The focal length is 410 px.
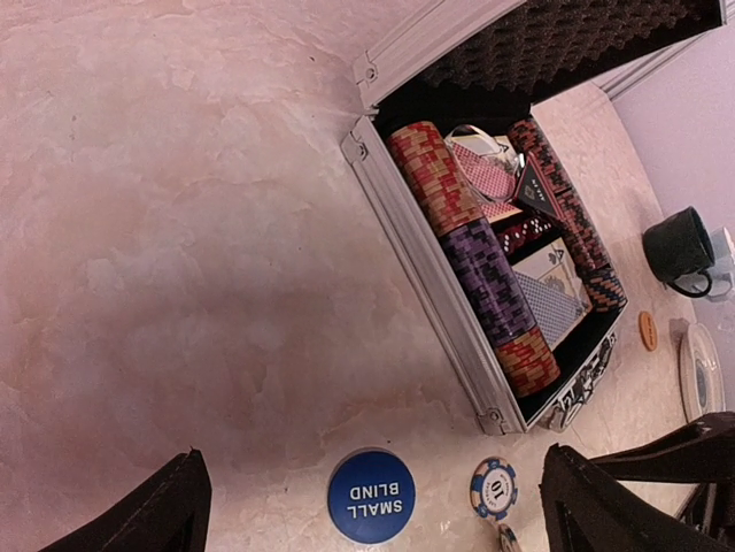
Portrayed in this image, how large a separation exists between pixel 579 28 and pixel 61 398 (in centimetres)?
34.3

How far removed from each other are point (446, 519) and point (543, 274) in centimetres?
17.6

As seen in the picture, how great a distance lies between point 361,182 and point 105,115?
0.158 m

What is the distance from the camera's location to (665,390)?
0.389m

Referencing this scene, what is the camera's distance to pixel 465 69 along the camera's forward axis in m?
0.244

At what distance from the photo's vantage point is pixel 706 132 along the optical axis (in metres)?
0.542

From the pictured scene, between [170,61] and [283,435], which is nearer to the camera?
[283,435]

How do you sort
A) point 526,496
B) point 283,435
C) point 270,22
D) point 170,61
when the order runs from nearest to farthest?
point 283,435
point 170,61
point 526,496
point 270,22

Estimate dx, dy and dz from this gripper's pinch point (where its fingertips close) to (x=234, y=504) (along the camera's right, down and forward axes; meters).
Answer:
(-0.060, 0.048, 0.057)

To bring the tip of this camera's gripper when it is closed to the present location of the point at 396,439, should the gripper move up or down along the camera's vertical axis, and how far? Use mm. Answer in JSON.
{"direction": "down", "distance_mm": 35}

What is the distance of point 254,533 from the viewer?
15.0cm

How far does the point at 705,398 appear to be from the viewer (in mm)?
447

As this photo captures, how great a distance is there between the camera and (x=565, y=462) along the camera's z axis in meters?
0.081

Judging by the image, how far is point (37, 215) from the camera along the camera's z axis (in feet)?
0.475

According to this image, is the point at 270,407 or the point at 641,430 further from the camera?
the point at 641,430

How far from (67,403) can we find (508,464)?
0.809 feet

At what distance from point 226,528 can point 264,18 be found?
12.84 inches

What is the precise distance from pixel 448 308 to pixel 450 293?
10 millimetres

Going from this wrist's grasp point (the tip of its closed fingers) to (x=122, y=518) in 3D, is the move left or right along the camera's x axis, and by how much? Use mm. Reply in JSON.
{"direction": "left", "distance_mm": 49}

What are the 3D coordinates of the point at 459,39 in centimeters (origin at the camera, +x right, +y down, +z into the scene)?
(4.1, -10.8, 16.0)

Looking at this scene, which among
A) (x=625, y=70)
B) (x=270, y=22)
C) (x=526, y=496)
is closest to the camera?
(x=526, y=496)

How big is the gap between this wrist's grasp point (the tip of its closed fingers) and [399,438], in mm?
114

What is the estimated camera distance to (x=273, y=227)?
20.8 cm

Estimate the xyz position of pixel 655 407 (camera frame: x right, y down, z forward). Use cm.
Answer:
(32.4, 14.7, 36.3)

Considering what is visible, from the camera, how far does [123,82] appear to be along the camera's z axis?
0.613 feet

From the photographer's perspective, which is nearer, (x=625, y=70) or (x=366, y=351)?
(x=366, y=351)

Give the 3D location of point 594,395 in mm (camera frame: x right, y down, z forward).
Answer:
(194, 102, 303)
